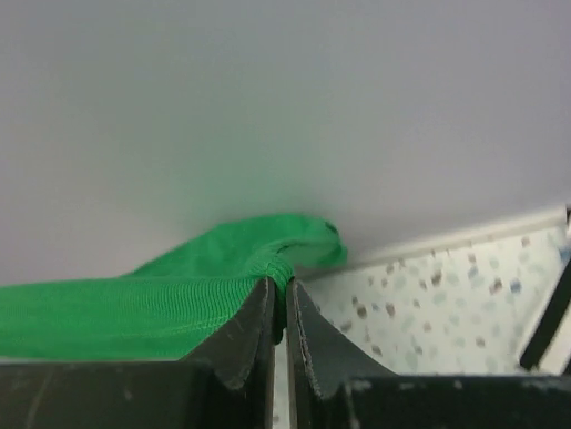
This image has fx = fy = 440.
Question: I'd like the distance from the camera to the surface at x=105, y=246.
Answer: About 69.8 cm.

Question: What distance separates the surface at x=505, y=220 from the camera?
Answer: Close to 58.5 cm.

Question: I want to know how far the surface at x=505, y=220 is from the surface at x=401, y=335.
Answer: Roughly 20.9 cm in a straight line.

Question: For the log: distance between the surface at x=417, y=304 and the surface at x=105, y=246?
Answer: The distance is about 48.6 cm.

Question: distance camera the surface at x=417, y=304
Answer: Maybe 57.7 cm.

